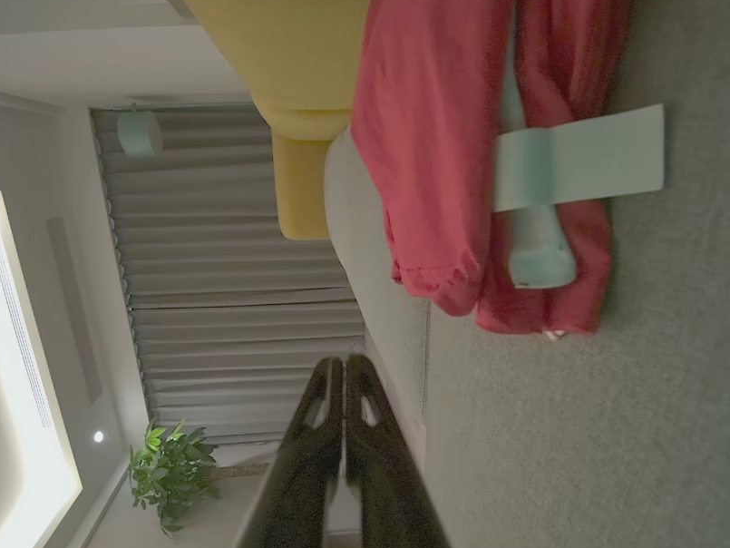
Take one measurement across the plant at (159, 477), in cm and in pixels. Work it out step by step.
Real size ≈ 56.0 cm
Edges: (133, 480), (208, 474)
Apparent size = sqrt((208 - 133)^2 + (480 - 474)^2) = 75 px
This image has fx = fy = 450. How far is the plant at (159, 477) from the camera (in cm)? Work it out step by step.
Depth = focal length * real size / apparent size = 450 * 56.0 / 75 = 336.0 cm
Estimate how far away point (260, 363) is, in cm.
405.2
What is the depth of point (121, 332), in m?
3.848
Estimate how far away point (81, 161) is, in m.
3.378
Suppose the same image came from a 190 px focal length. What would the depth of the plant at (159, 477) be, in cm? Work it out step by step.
Depth = focal length * real size / apparent size = 190 * 56.0 / 75 = 141.9 cm
